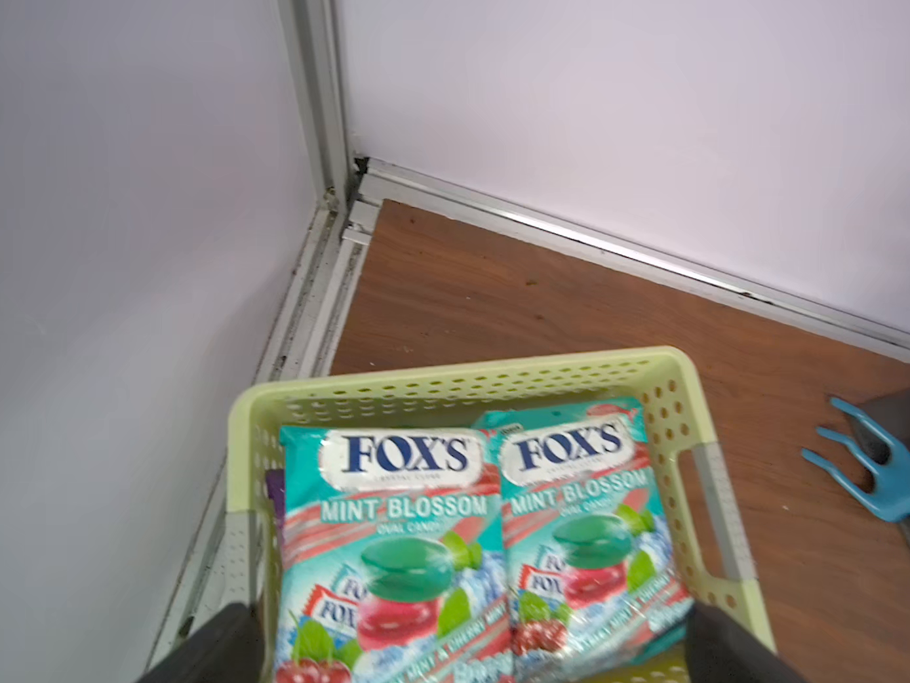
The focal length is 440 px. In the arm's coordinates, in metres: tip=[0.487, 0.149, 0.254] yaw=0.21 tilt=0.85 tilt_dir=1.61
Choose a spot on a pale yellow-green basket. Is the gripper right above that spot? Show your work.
Pale yellow-green basket: pixel (450, 372)
Going straight down, the gripper lands at: (413, 563)
Error right in the image ≈ 0.020 m
Error up in the image ≈ 0.102 m
Image right, in the arm's axes = (cos(yaw), sin(yaw)) = (cos(0.21), sin(0.21)) = (0.978, 0.208)
Image up, in the arm's axes = (-sin(yaw), cos(yaw)) = (-0.208, 0.978)
Move = error right × image right + error up × image up = 0.020 × (0.978, 0.208) + 0.102 × (-0.208, 0.978) = (-0.002, 0.104) m
Goal = tip + move = (0.487, 0.149) + (-0.002, 0.104) = (0.485, 0.253) m
Length of the move = √((-0.002)² + 0.104²) = 0.104 m
Lined up (within 0.02 m)? 0.104 ≥ 0.02, so no
